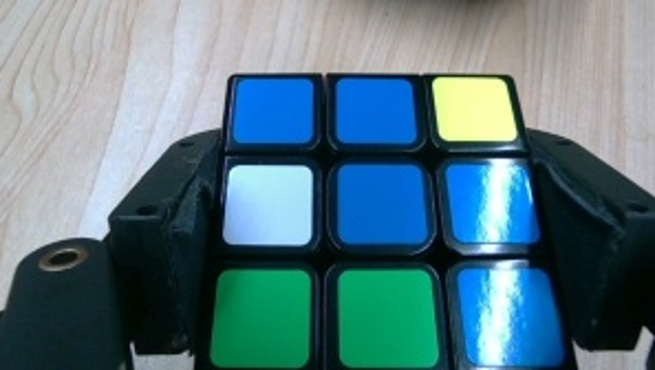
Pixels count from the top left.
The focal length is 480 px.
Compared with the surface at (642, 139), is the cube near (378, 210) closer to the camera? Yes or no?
Yes
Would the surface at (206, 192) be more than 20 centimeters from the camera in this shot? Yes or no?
No
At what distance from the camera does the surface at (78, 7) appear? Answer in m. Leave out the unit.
0.184
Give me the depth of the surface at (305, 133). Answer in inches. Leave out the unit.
3.7
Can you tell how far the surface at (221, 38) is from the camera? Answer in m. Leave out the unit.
0.175
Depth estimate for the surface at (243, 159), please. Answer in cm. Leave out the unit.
9.2
